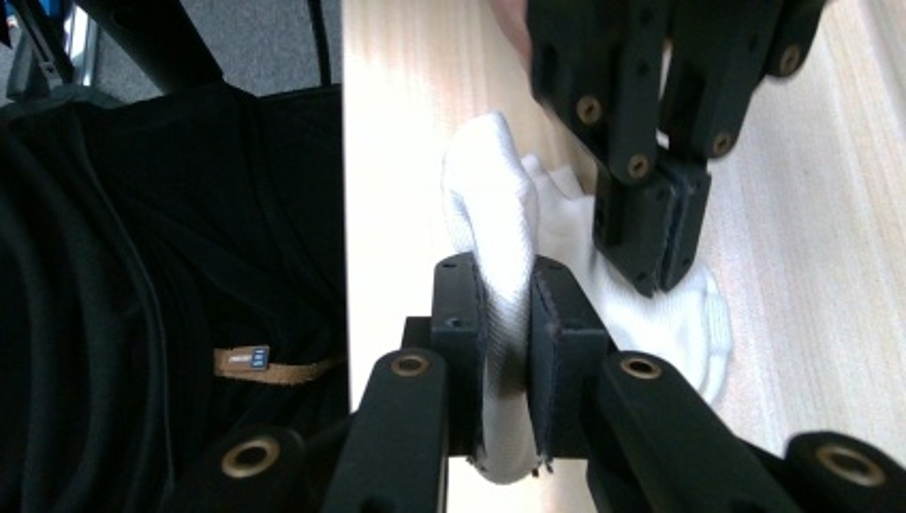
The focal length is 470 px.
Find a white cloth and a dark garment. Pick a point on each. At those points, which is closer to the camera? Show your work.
White cloth: pixel (518, 208), depth ≈ 9.5 cm
Dark garment: pixel (172, 195), depth ≈ 27.5 cm
Depths: 9.5 < 27.5
Closer: white cloth
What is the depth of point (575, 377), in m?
0.072
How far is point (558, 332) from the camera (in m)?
0.071
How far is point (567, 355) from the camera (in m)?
0.071
